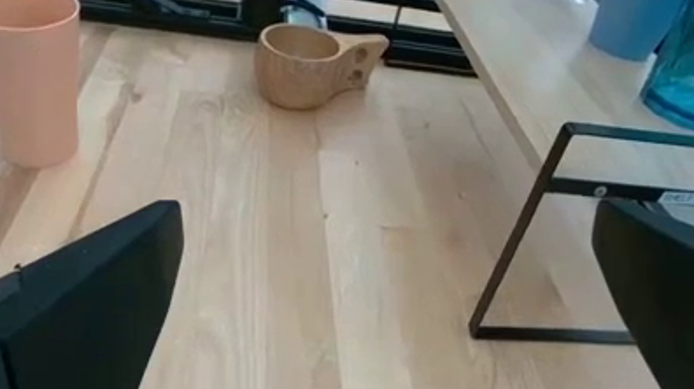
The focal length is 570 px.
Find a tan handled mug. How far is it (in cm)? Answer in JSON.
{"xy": [312, 65], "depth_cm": 56.9}
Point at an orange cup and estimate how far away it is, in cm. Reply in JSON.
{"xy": [27, 70], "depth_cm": 40.7}
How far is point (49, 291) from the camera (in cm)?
6.9
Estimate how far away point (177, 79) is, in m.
0.610
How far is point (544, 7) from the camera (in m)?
0.574
